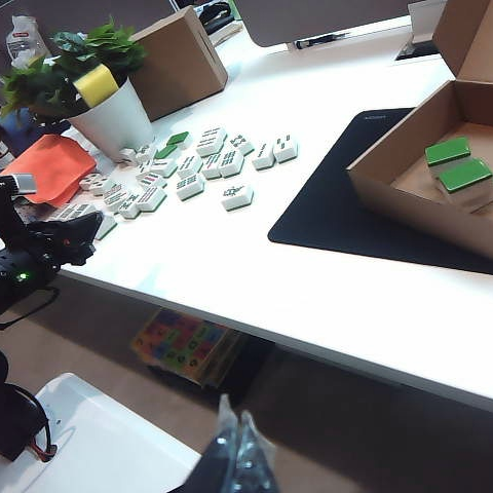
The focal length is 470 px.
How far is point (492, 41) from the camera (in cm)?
54.8
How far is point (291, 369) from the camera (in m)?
1.463
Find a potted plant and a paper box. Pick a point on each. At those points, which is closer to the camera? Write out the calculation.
Potted plant: pixel (117, 120), depth ~ 98.2 cm
Paper box: pixel (481, 165), depth ~ 47.0 cm
Depths: 47.0 < 98.2
Closer to the camera: paper box
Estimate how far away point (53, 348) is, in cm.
203.0
